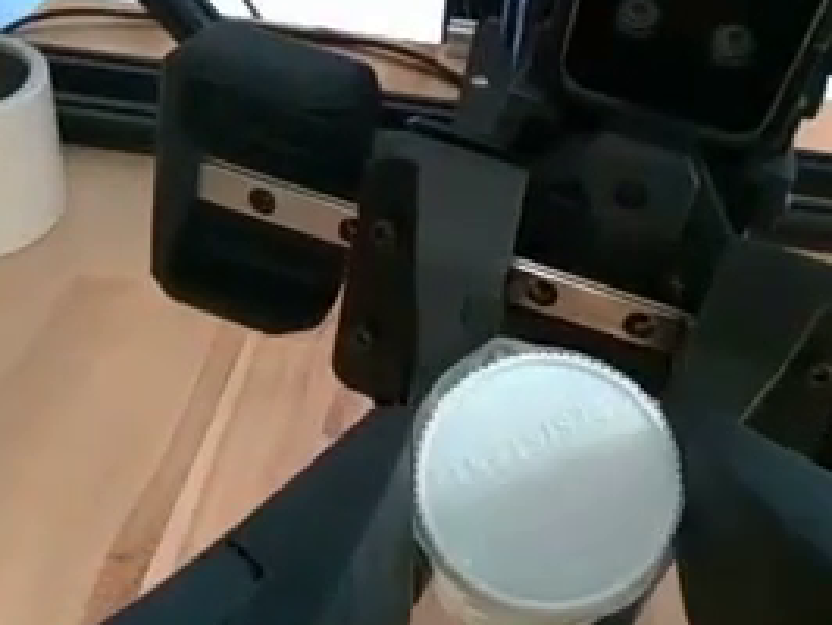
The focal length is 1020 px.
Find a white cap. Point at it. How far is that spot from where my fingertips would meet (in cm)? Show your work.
Where the fingertips would meet: at (556, 446), depth ≈ 10.9 cm
White cap: at (545, 485), depth ≈ 9.6 cm
Ahead = object depth - fingertip depth = 9.6 - 10.9 = -1.3 cm
Right of the fingertips ≈ -0.2 cm
Down from the fingertips ≈ 0.2 cm
Total distance = √(ahead² + right² + down²) = √((-1.3)² + (-0.2)² + 0.2²) = 1.3 cm
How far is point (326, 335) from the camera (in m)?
0.448
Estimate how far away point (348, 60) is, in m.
0.201
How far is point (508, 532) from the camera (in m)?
0.094
